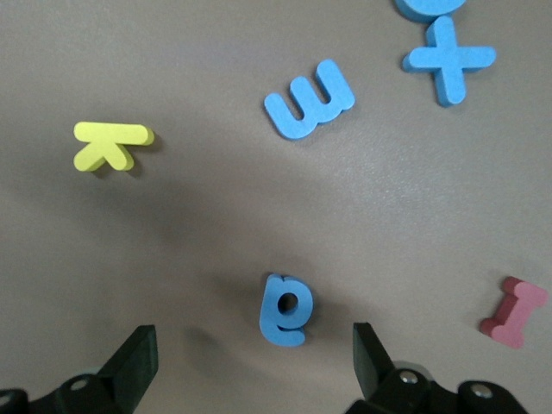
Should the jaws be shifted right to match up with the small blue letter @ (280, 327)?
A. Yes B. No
A.
